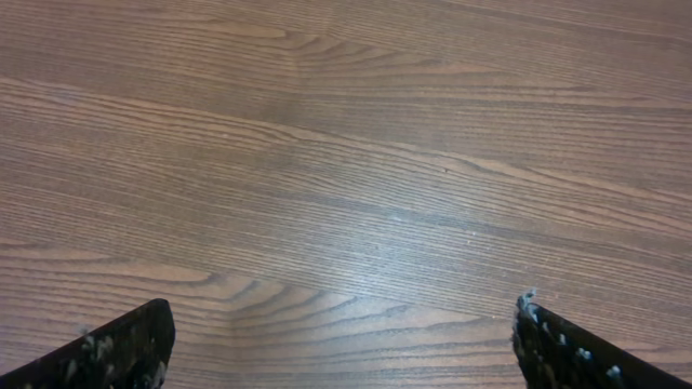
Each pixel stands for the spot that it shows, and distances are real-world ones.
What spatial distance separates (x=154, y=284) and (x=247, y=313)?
0.288ft

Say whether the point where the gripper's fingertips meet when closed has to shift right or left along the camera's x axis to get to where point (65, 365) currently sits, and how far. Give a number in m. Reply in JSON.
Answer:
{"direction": "left", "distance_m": 0.048}

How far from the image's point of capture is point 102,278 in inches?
12.24

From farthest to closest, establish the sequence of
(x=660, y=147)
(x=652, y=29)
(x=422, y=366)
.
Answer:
(x=652, y=29)
(x=660, y=147)
(x=422, y=366)

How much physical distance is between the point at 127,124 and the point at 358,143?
238mm

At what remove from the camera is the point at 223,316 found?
309mm

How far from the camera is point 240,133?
1.193 ft

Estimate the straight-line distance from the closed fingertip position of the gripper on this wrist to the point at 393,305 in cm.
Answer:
24.2

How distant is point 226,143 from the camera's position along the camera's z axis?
359 mm

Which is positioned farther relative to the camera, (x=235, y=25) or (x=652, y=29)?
(x=652, y=29)

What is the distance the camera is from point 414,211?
0.353 metres

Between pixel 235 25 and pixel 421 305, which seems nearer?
pixel 421 305

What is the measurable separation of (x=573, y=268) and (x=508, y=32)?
0.950 feet

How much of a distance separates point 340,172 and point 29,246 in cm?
29.1

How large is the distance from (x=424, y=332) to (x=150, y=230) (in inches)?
10.62

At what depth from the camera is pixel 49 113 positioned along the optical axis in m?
0.353

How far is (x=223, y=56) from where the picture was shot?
1.282ft

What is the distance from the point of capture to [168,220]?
1.085 ft

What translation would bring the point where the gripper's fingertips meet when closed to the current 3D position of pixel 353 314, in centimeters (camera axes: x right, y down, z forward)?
(0.6, 7.5, 22.3)

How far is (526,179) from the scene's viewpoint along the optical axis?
1.225 feet

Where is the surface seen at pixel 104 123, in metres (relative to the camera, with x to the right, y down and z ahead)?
(-0.248, -0.073, 0.355)

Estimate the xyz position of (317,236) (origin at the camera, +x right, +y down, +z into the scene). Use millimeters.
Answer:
(-28, 39, 337)

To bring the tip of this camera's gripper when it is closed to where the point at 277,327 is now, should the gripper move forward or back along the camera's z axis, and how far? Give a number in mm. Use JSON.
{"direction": "forward", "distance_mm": 215}

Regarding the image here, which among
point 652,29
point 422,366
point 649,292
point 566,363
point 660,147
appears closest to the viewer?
point 566,363

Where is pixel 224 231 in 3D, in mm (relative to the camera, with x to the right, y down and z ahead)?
(-116, 35, 332)

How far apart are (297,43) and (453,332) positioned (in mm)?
348
